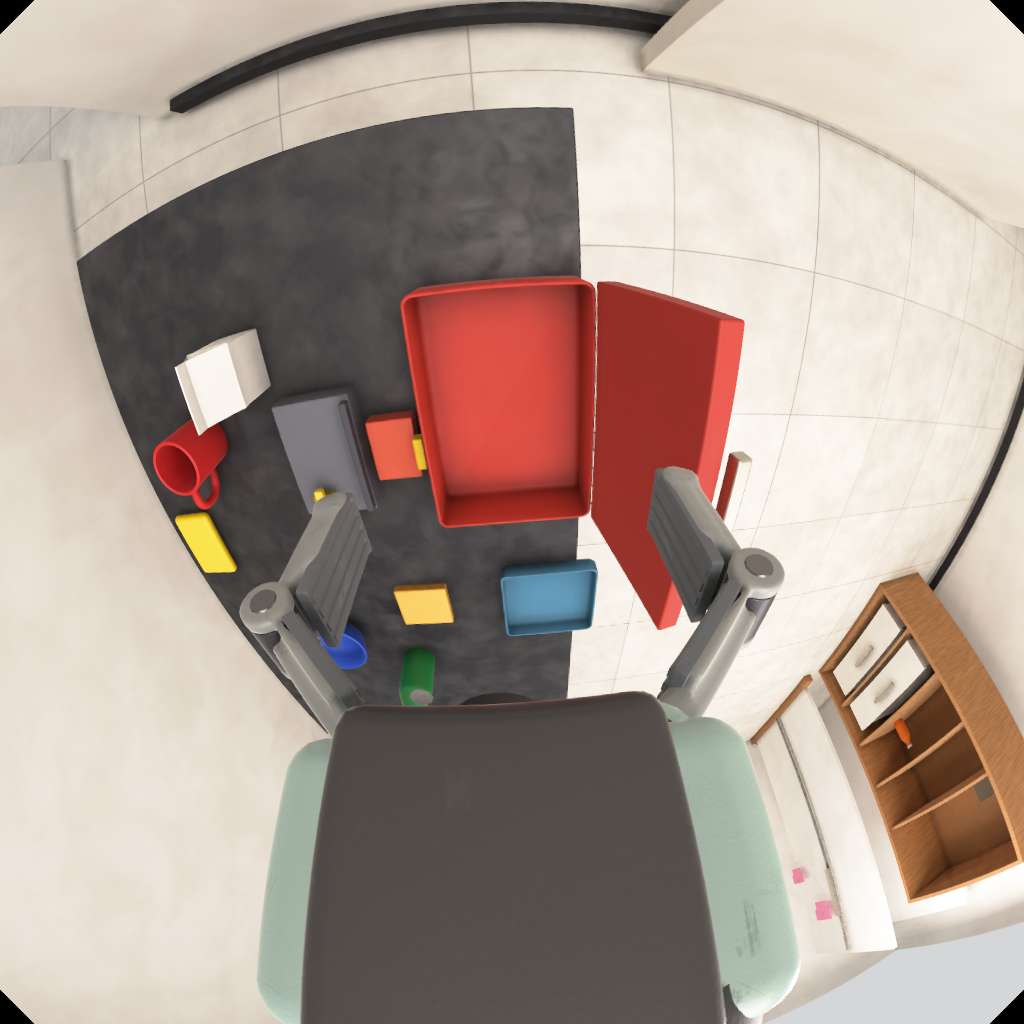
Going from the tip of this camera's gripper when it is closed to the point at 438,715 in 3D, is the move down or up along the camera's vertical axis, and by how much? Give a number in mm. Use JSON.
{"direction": "down", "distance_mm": 19}

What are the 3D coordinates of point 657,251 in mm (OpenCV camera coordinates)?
(383, -686, 920)

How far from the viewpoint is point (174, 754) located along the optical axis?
109.3 centimetres

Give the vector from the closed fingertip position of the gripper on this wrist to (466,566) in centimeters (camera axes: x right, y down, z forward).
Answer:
(-5.9, 7.4, 42.6)

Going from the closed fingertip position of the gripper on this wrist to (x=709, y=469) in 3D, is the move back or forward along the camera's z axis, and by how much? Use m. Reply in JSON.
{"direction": "forward", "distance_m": 0.093}

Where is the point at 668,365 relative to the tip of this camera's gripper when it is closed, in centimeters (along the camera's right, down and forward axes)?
(9.7, -8.8, 9.8)

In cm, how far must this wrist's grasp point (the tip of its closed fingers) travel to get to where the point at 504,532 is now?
39.4

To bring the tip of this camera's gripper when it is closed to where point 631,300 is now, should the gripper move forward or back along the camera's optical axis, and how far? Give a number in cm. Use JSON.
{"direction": "forward", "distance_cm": 12.0}

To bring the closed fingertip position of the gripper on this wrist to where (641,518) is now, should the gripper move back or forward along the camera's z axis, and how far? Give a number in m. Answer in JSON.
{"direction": "forward", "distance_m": 0.182}

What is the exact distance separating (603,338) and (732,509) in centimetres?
17.2

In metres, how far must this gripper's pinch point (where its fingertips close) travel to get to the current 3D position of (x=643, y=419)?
0.187

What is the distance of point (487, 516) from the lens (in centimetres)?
45.2

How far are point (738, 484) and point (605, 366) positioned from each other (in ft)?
0.507

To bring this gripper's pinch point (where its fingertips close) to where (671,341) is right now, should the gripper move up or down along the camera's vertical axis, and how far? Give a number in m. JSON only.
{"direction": "up", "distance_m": 0.100}

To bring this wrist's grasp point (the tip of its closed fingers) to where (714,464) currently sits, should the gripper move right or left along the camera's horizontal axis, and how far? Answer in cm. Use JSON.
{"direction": "right", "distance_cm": 12.1}

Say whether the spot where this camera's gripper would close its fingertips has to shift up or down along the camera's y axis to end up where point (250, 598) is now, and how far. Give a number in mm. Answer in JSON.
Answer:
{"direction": "down", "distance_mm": 23}

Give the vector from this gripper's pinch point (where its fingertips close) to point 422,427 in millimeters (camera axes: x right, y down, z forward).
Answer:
(-80, -76, 238)

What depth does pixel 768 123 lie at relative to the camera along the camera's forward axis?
0.651 m

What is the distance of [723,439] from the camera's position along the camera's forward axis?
0.219 m

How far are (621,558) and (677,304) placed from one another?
0.231m
